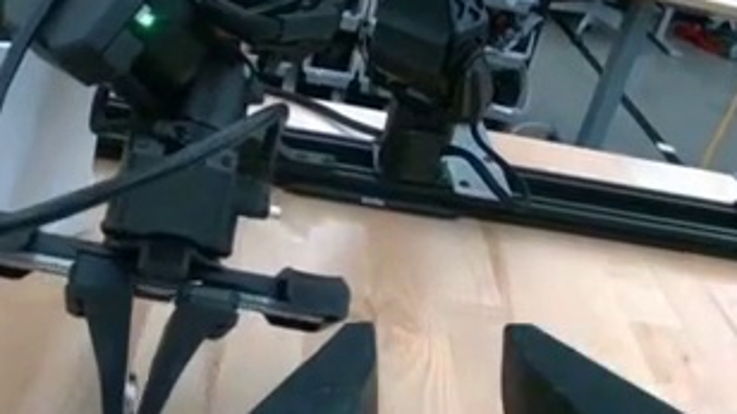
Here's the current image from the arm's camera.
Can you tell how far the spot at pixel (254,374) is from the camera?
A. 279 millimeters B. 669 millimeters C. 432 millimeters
C
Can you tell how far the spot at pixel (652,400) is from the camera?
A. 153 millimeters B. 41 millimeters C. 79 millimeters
C
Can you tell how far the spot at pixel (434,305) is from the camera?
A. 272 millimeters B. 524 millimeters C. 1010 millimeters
B
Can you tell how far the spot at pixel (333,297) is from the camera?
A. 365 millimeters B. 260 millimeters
A
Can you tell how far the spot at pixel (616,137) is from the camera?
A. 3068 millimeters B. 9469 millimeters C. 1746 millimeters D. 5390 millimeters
A
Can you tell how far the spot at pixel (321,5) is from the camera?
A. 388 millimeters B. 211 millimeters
A
